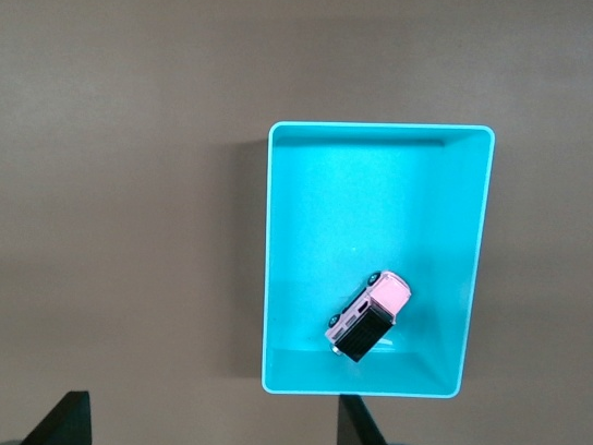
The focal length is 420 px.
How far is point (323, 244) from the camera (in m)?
0.568
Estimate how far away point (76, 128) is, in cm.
55.2
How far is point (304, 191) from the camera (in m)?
0.555
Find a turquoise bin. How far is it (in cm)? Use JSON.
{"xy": [368, 197], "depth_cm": 55.4}
